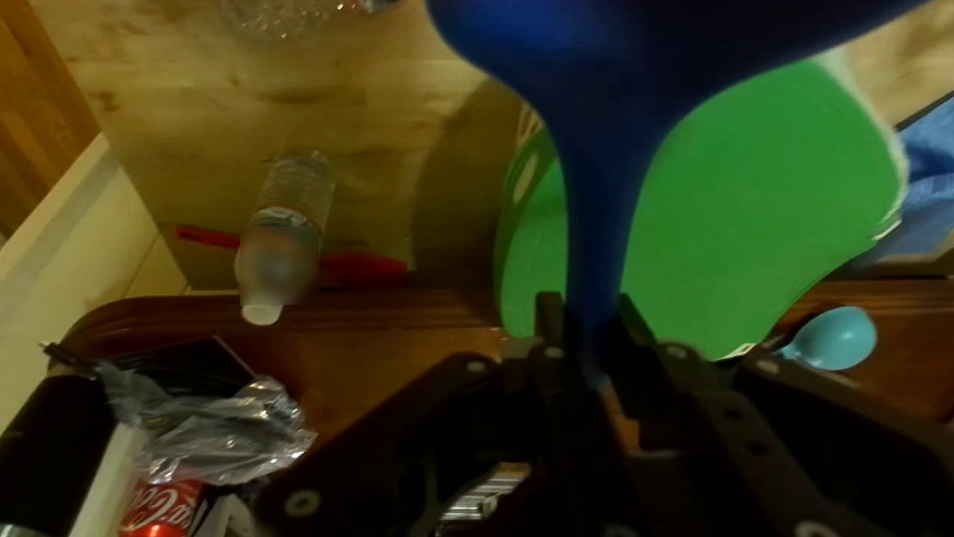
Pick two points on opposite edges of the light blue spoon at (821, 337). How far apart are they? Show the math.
Actual size ≈ 5.9 cm
Endpoints: (811, 319), (841, 370)
Apparent size = √((841 − 811)² + (370 − 319)²) = 59 px
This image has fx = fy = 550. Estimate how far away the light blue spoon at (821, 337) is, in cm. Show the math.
Depth = focal length × actual size ÷ apparent size = 550 × 5.9 ÷ 59 = 55.0 cm
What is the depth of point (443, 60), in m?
0.489
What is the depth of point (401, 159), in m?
0.561
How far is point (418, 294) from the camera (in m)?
0.530
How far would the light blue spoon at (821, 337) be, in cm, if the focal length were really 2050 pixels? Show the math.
Depth = focal length × actual size ÷ apparent size = 2050 × 5.9 ÷ 59 = 205.0 cm
